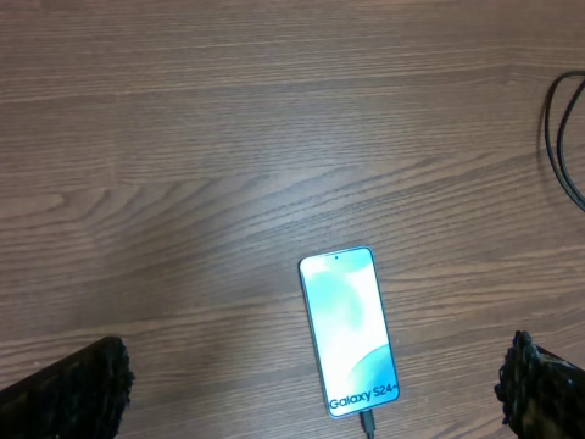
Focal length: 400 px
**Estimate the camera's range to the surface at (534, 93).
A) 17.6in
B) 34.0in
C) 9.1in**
A

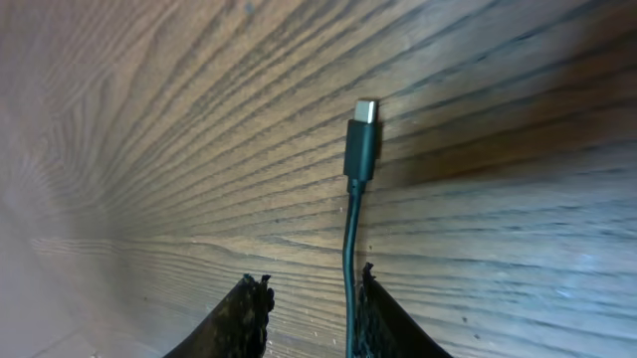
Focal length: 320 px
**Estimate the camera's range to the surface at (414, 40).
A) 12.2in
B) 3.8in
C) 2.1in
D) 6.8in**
B

